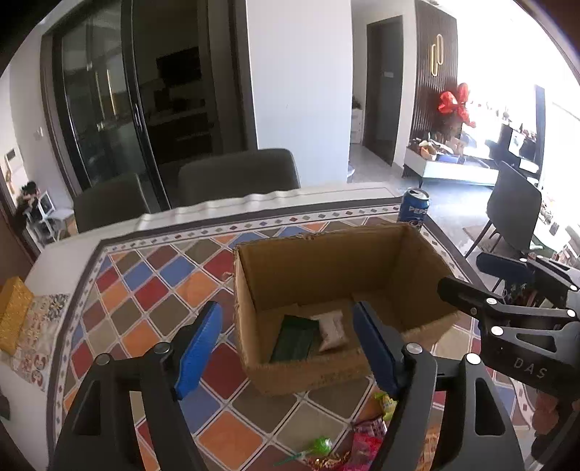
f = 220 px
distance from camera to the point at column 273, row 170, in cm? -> 65.1
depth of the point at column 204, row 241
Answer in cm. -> 49.8
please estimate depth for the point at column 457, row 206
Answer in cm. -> 190.1
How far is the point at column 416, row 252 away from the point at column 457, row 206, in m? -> 2.395
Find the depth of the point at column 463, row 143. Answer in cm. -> 182.5
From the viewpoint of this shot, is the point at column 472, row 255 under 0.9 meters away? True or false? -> false
